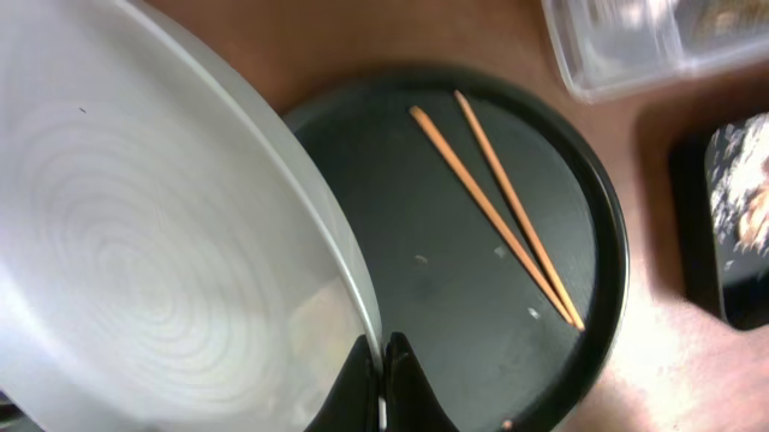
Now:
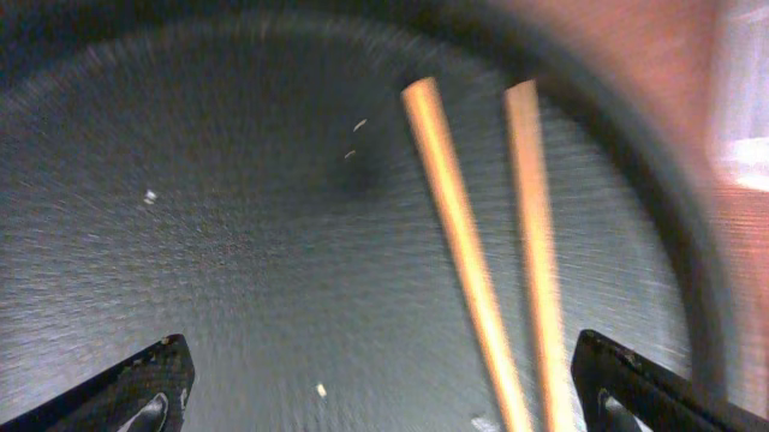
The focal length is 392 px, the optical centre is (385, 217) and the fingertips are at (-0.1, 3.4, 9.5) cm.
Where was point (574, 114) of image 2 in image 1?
[487, 97]
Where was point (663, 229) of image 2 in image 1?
[544, 132]
